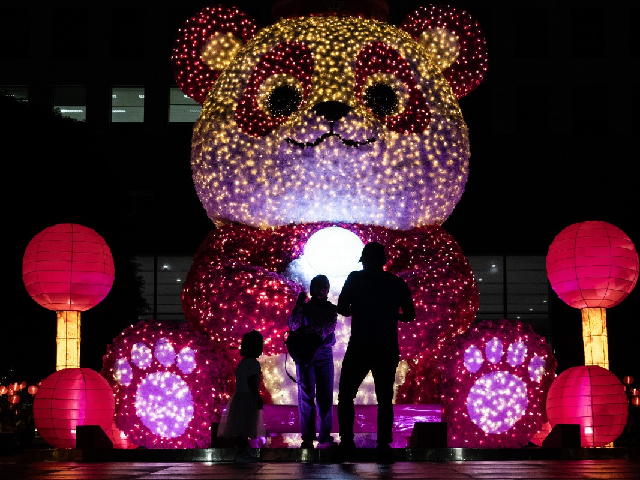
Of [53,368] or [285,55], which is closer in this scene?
[285,55]

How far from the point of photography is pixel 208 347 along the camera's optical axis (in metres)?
8.93

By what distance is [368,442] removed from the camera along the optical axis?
8.75 m

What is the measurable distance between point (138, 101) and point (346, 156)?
56.3 feet

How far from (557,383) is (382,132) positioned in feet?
8.29

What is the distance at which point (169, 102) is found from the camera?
990 inches

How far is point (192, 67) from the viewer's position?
9889 mm

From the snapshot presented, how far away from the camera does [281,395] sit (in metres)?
8.93

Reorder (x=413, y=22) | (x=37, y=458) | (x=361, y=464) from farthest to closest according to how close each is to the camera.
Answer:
(x=413, y=22)
(x=37, y=458)
(x=361, y=464)

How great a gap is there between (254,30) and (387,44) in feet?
4.58

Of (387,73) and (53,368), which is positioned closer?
(387,73)

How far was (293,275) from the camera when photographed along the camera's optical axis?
29.4 feet

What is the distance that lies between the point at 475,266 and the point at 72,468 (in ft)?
58.6

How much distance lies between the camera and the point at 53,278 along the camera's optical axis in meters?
9.25

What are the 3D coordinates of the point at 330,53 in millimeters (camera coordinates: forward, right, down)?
(9132, 92, -1590)

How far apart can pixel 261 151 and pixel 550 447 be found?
3371 mm

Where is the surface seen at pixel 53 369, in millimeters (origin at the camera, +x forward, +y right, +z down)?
(15632, -3881, 1892)

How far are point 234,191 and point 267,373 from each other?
158 centimetres

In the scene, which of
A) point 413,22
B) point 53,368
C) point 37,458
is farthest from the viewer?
point 53,368

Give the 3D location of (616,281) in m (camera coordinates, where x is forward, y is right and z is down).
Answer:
(9.12, 2.54, 0.36)

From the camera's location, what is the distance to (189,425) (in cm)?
881

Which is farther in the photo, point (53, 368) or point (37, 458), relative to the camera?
point (53, 368)

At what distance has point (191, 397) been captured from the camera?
28.9 feet
